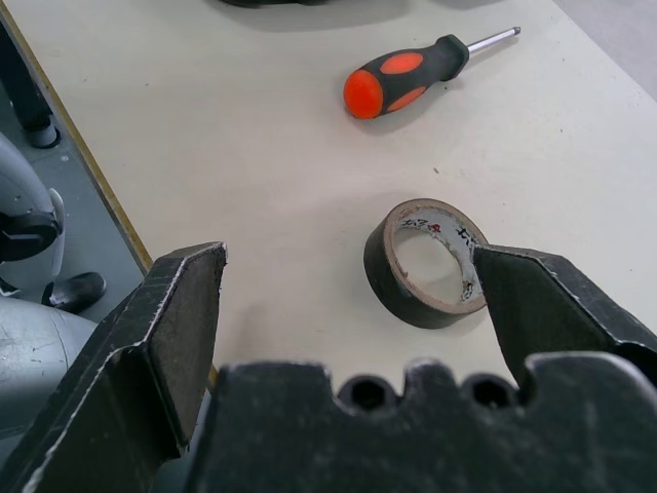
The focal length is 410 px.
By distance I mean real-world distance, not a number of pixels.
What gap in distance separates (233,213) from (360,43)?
140mm

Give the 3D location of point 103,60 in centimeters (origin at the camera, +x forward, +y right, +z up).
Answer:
(17.2, -9.4, 7.8)

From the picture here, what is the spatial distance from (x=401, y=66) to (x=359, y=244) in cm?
10.2

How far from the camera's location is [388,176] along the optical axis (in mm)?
194

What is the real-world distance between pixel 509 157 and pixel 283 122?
0.134 metres

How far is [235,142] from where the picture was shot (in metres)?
0.173

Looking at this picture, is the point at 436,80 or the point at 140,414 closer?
the point at 140,414

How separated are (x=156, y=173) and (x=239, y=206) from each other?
0.111ft

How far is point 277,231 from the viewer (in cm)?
15.9

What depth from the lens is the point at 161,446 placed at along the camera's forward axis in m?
0.066

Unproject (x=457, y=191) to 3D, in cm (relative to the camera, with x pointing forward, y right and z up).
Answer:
(20.5, 6.8, 2.6)

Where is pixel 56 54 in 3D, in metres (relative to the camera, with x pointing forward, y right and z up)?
(0.166, -0.111, 0.078)

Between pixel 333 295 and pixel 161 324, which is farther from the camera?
pixel 333 295

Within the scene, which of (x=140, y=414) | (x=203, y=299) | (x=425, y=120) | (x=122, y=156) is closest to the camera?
(x=140, y=414)

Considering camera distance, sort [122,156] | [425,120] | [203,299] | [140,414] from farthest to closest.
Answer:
[425,120], [122,156], [203,299], [140,414]

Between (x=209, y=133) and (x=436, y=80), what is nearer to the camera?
(x=209, y=133)

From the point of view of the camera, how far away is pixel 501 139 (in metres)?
0.237

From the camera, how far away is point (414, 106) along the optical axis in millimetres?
224

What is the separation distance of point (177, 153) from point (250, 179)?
0.100 ft

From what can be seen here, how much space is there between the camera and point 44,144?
0.869 meters

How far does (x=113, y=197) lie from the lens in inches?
5.67

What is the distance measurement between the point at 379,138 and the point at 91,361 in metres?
0.174

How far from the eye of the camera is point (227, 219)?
154 millimetres
